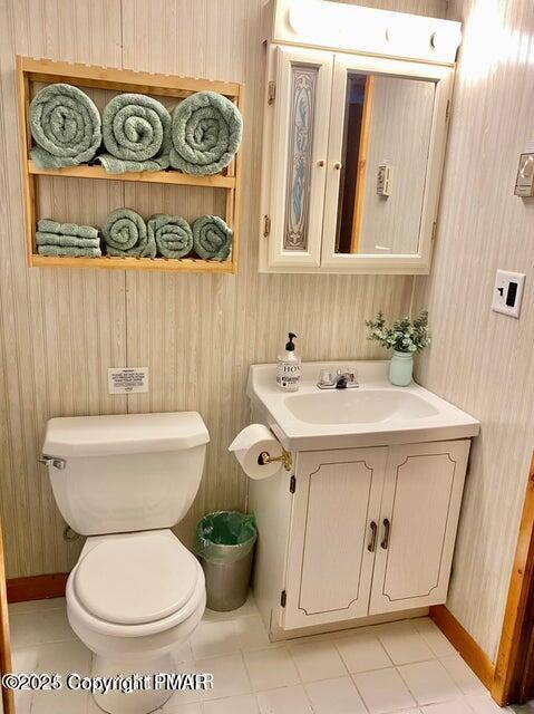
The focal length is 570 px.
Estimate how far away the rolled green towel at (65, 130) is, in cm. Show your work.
Edges: (63, 83), (63, 168)
Real size: about 23.9 cm
Apparent size = 168 - 83 = 85 px
Distance = focal length * real size / apparent size = 570 * 23.9 / 85 = 160.3 cm
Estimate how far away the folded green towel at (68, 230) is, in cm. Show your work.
Edges: (37, 224), (98, 234)
Real size: about 18.6 cm
Apparent size = sqrt((98 - 37)^2 + (234 - 224)^2) = 62 px
Distance = focal length * real size / apparent size = 570 * 18.6 / 62 = 171.0 cm
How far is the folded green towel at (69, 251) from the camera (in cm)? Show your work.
Edges: (37, 250), (101, 253)
Real size: about 19.4 cm
Apparent size = sqrt((101 - 37)^2 + (253 - 250)^2) = 64 px
Distance = focal length * real size / apparent size = 570 * 19.4 / 64 = 172.8 cm
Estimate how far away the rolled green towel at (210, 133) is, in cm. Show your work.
Edges: (206, 91), (206, 175)
Real size: about 25.3 cm
Apparent size = 175 - 91 = 84 px
Distance = focal length * real size / apparent size = 570 * 25.3 / 84 = 171.7 cm
